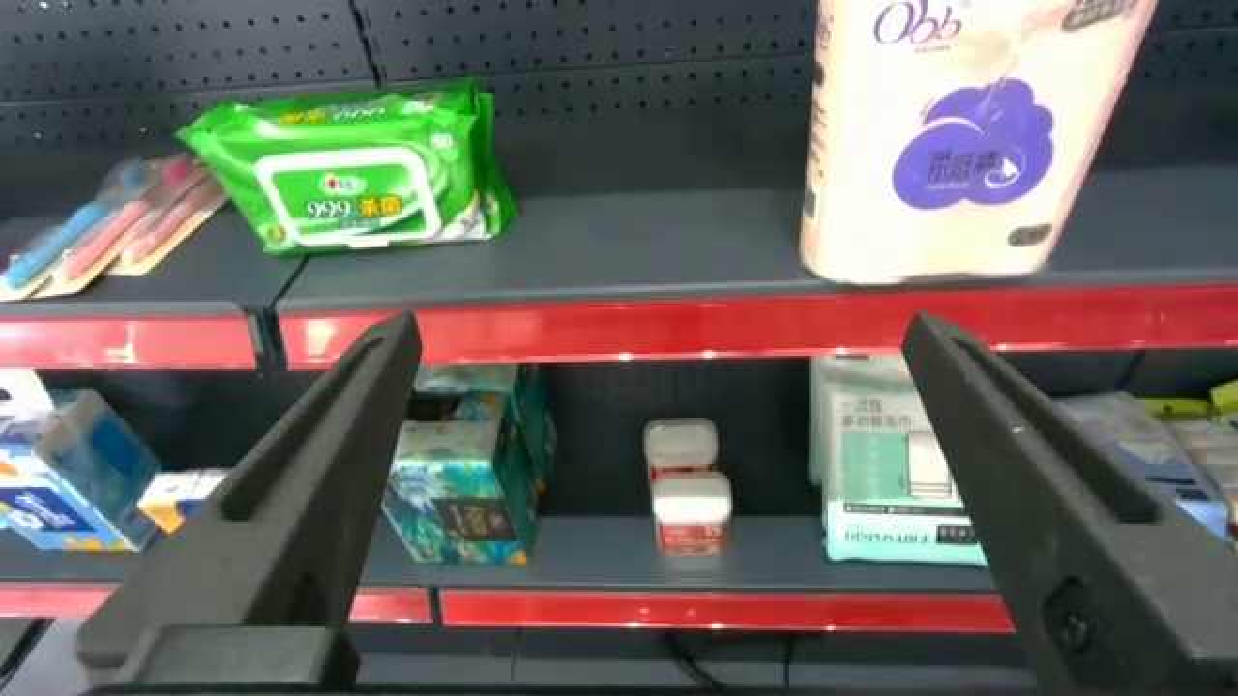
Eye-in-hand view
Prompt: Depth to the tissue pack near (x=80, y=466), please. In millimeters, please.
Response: Roughly 665 millimetres.

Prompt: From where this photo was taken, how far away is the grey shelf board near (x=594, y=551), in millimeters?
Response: The depth is 715 millimetres.

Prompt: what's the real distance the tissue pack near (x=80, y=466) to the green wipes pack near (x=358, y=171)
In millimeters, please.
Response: It comes to 518 millimetres.

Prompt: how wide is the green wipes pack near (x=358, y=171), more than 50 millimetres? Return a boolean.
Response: true

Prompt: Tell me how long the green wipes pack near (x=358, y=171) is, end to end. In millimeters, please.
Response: Roughly 189 millimetres at its longest.

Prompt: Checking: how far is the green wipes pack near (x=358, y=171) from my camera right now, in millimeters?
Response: About 429 millimetres from the camera.

